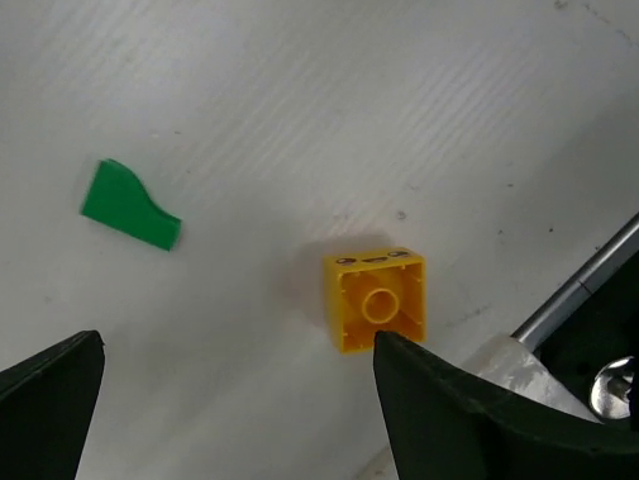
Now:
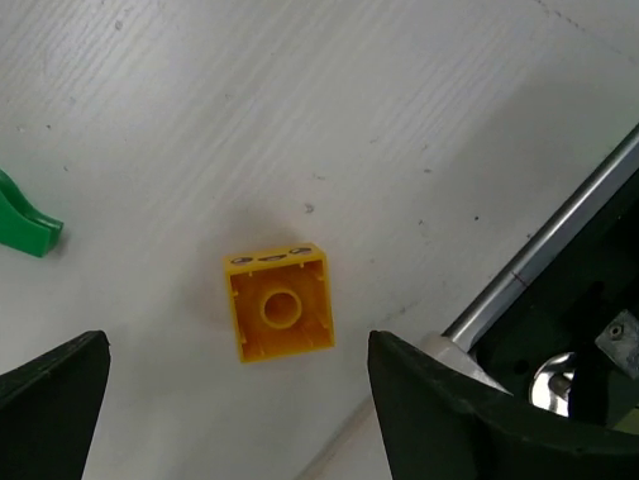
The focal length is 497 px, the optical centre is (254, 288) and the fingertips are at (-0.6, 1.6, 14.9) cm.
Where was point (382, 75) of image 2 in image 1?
[477, 99]
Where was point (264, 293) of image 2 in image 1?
[367, 291]
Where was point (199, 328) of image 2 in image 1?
[296, 320]
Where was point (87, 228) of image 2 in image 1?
[202, 225]
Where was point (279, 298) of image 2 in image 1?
[379, 296]
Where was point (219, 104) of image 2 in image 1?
[330, 118]
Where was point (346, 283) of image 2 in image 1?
[430, 284]
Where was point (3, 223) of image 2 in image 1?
[136, 218]
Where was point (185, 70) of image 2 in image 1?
[302, 85]
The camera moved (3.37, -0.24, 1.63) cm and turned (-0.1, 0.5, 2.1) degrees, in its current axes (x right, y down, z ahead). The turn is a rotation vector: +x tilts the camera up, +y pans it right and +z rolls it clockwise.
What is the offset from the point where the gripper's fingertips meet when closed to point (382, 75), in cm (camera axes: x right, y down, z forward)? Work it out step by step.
In image 1: (477, 99)
Lens distortion: small
Corrected for the turn = (477, 99) rotated by (0.1, -0.5, -2.1) degrees = (465, 91)
Parallax in x = 465 - 382 = 83 px
Pixels from centre = 465 - 254 = 211 px
Depth = (focal length × move right - pixels from centre × move ahead) / parallax = (497 × 3.37 - 211 × 1.63) / 83 = (1674.89 - 343.93) / 83 = 1330.96 / 83 = 16.0 cm
Right of the camera = (x - centre x) × depth / focal length = (382 - 254) × 16.0 / 497 = 4.1 cm
Down from the camera = (y - centre y) × depth / focal length = (75 - 288) × 16.0 / 497 = -6.9 cm
From the fingertips = (right, down, depth) - fingertips = (4.1, -6.9, 16.0) - (-0.6, 1.6, 14.9) = (4.7, -8.5, 1.1) cm
Between the fingers? no
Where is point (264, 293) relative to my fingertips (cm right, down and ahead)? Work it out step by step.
In image 1: (367, 291)
Lens distortion: small
Corrected for the turn = (367, 291) rotated by (0.1, -0.5, -2.1) degrees = (362, 286)
Parallax in x = 362 - 264 = 98 px
Pixels from centre = 362 - 254 = 108 px
Depth = (focal length × move right - pixels from centre × move ahead) / parallax = (497 × 3.37 - 108 × 1.63) / 98 = (1674.89 - 176.04) / 98 = 1498.85 / 98 = 15.3 cm
Right of the camera = (x - centre x) × depth / focal length = (264 - 254) × 15.3 / 497 = 0.3 cm
Down from the camera = (y - centre y) × depth / focal length = (293 - 288) × 15.3 / 497 = 0.2 cm
From the fingertips = (right, down, depth) - fingertips = (0.3, 0.2, 15.3) - (-0.6, 1.6, 14.9) = (0.9, -1.4, 0.4) cm
Between the fingers? maybe
